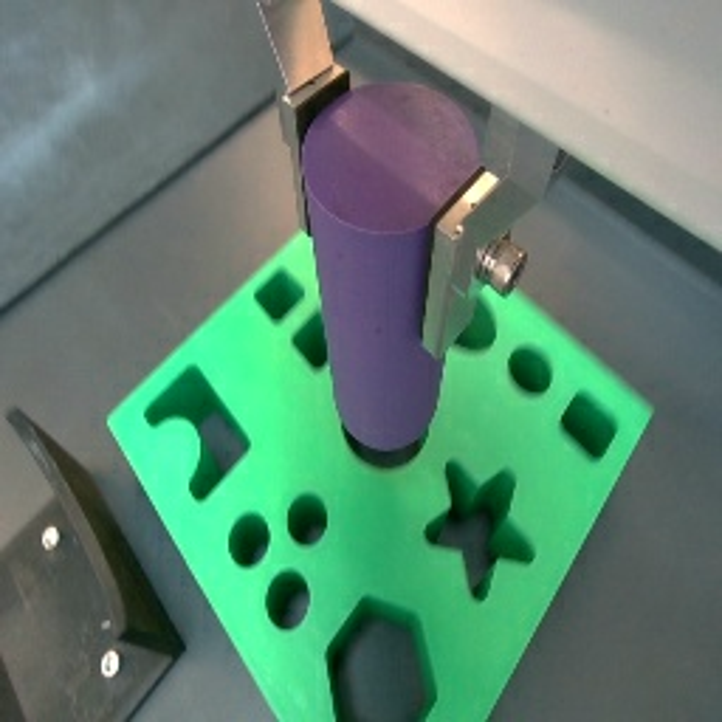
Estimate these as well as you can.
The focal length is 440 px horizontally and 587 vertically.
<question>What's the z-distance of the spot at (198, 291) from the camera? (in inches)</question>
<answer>~14.3 inches</answer>
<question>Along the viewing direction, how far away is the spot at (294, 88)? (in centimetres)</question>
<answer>~13.0 centimetres</answer>
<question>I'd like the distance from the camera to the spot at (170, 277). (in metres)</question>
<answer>~0.371 metres</answer>
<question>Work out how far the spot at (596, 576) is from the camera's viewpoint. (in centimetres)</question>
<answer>~26.7 centimetres</answer>
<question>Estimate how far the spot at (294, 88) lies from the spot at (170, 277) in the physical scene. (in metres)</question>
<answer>~0.278 metres</answer>
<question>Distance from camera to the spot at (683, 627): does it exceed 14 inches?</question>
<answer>no</answer>
